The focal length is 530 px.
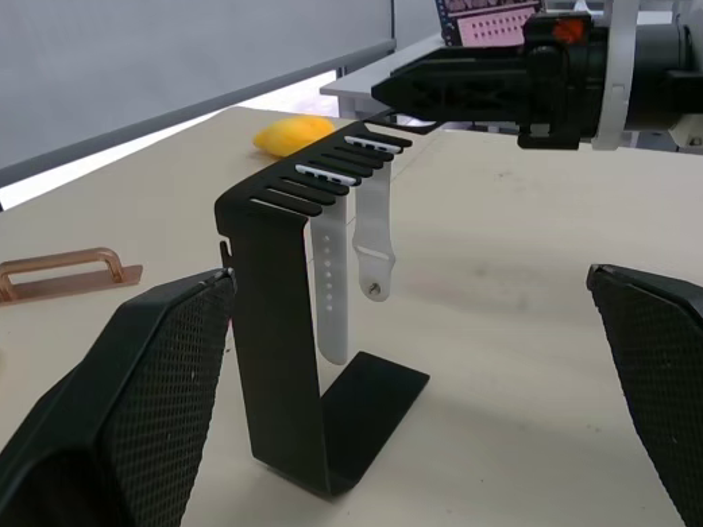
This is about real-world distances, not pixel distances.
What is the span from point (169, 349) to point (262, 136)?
68.7cm

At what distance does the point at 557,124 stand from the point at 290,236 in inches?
5.30

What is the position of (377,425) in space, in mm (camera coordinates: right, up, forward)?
(15, -98, 326)

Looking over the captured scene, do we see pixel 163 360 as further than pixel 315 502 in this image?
No

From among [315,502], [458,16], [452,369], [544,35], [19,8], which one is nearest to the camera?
[544,35]

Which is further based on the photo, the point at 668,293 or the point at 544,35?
the point at 544,35

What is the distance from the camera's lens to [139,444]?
65 millimetres

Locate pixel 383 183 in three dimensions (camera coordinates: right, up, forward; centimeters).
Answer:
(1.5, 3.9, 25.8)

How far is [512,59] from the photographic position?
238 millimetres

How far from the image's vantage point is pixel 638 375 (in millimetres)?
85

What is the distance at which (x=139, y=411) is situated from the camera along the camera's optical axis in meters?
0.065

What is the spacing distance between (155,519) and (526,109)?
225mm

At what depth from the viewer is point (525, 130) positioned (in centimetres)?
24.9

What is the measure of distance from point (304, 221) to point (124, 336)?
0.440ft

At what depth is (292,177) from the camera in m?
0.227

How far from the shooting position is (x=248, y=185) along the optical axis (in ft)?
0.735

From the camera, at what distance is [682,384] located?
73 millimetres

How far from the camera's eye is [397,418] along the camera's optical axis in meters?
0.330

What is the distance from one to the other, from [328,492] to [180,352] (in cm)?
23.0

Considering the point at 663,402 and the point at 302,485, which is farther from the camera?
the point at 302,485

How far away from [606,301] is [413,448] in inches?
9.63

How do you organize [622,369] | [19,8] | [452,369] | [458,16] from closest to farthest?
[622,369] → [452,369] → [19,8] → [458,16]

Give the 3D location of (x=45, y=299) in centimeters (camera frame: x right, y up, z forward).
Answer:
(-26.3, -3.1, 46.6)
